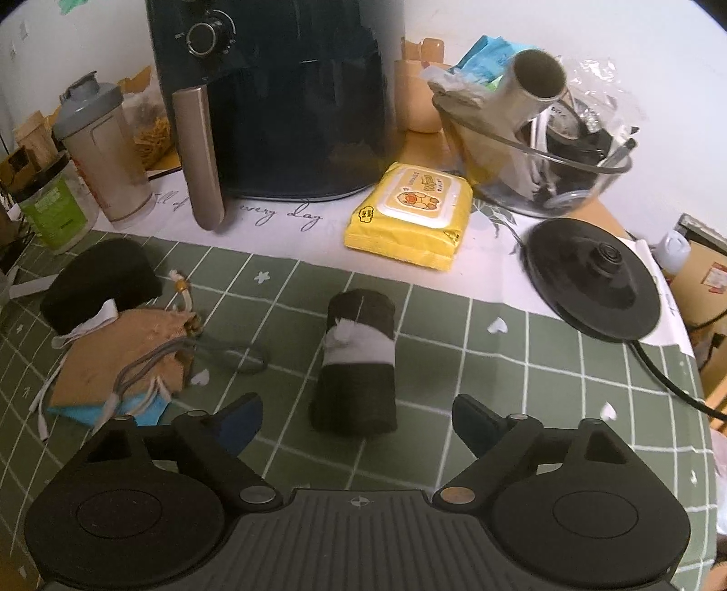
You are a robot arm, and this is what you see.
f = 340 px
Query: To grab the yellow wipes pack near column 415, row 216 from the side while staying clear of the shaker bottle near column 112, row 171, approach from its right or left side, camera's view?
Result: Right
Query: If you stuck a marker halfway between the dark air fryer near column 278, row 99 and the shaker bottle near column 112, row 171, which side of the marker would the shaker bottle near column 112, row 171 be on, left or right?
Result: Left
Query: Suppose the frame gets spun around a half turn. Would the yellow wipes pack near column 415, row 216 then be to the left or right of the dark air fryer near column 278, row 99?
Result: Left
